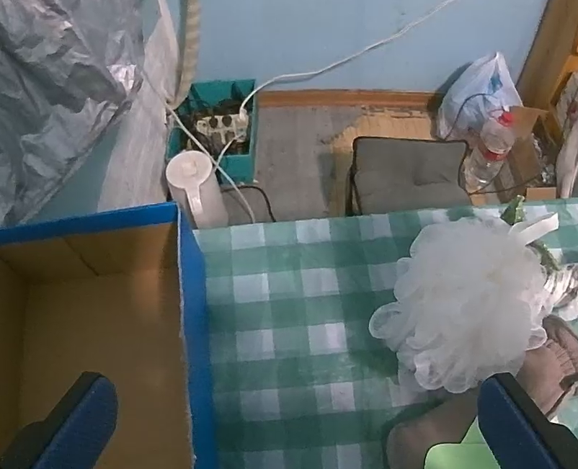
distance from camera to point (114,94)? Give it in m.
About 0.573 metres.

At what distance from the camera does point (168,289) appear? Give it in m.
Somewhere near 0.439 metres.

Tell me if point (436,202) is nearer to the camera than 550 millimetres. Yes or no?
no

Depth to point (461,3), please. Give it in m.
Around 1.140 metres.

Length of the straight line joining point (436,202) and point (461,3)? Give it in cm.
66.5 centimetres or so.

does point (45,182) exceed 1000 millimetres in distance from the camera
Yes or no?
no

